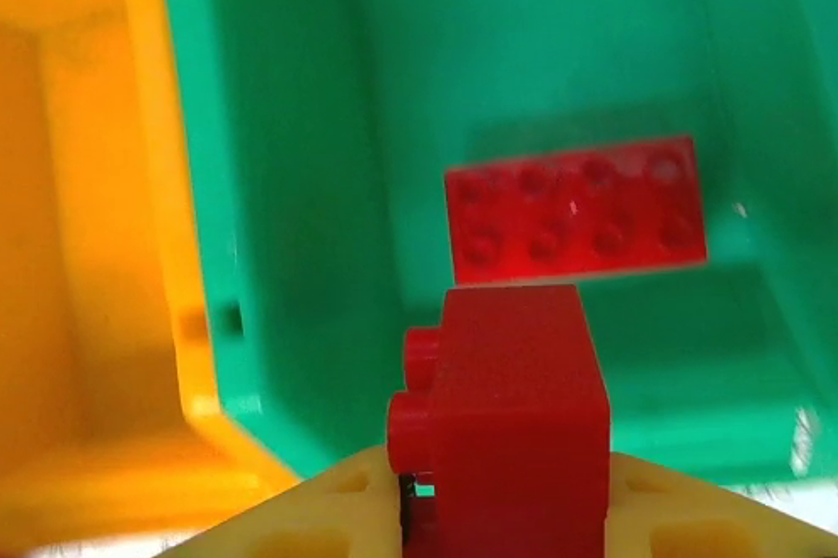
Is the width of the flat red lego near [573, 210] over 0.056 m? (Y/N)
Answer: N
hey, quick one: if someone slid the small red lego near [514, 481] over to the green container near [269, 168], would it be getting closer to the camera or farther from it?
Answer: farther
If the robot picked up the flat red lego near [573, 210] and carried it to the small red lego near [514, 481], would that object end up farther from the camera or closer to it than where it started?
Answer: closer
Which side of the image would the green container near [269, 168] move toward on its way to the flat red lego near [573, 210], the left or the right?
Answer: right
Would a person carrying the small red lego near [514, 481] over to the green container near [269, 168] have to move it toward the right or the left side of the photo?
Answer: left
